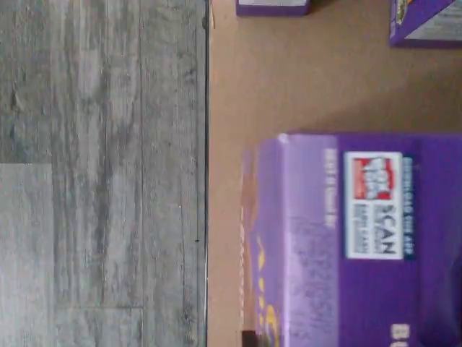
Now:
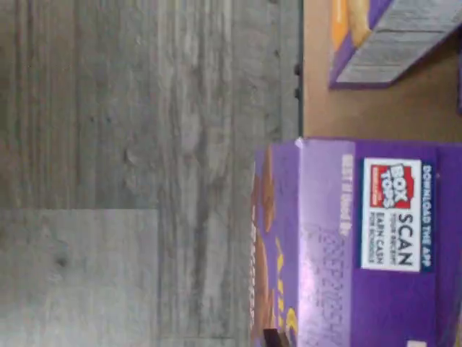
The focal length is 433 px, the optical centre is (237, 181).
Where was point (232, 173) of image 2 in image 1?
[139, 121]
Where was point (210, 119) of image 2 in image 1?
[113, 57]
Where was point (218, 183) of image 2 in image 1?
[123, 133]
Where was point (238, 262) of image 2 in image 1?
[147, 224]
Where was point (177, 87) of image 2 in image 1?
[74, 18]
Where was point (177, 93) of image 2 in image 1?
[74, 25]
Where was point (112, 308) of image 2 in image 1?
[3, 274]
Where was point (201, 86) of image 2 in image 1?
[102, 17]
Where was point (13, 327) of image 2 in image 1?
out of view
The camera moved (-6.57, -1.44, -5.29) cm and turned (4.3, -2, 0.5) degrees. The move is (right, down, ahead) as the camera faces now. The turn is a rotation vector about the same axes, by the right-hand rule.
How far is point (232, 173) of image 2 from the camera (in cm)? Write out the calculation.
In image 1: (139, 121)
Lens distortion: small
Corrected for the turn = (139, 121) rotated by (-4.3, 2, -0.5) degrees = (155, 155)
Shift in x = 155 - 232 = -77 px
Pixels from centre = 155 - 237 = -82 px
Depth = (focal length * move right - pixels from centre * move ahead) / shift = (433 * (-6.57) - (-82) * (-5.29)) / (-77) = (-2844.81 - 433.78) / (-77) = -3278.59 / (-77) = 42.6 cm
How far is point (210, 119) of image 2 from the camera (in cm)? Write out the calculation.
In image 1: (113, 57)
Lens distortion: small
Corrected for the turn = (113, 57) rotated by (-4.3, 2, -0.5) degrees = (130, 93)
Shift in x = 130 - 210 = -80 px
Pixels from centre = 130 - 237 = -107 px
Depth = (focal length * move right - pixels from centre * move ahead) / shift = (433 * (-6.57) - (-107) * (-5.29)) / (-80) = (-2844.81 - 566.03) / (-80) = -3410.84 / (-80) = 42.6 cm
